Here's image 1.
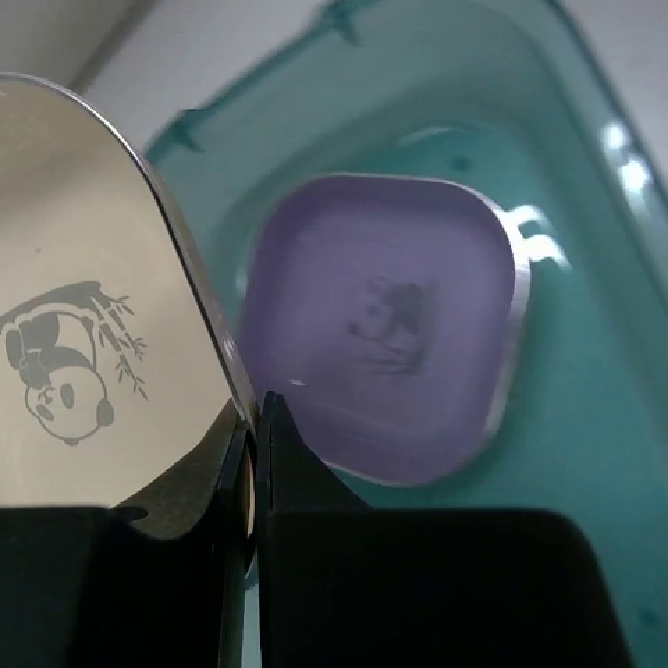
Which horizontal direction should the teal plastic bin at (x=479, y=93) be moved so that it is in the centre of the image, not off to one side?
Left

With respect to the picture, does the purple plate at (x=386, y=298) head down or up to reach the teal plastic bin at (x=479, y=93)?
Up

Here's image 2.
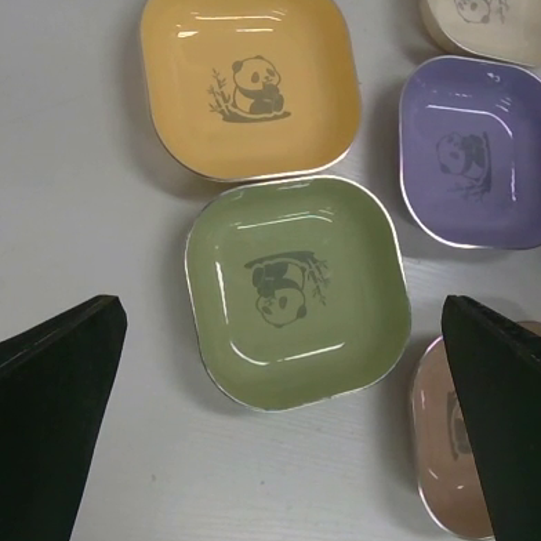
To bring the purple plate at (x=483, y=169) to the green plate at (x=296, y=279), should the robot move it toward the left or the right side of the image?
Left

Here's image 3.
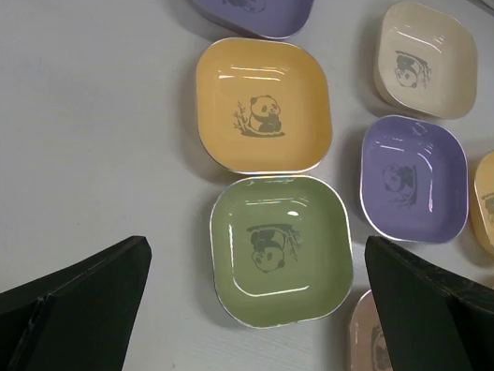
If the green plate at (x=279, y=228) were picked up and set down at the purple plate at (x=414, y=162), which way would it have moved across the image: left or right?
Right

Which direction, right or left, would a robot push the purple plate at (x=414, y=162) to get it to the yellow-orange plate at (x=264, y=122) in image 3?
Left

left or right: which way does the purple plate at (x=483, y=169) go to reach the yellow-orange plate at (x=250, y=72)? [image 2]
Left

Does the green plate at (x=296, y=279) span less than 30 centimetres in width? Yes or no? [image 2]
Yes

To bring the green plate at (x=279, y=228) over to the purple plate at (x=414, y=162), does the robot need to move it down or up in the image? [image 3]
Up

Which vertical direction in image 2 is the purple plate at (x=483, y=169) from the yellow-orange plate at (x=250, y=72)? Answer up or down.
Down

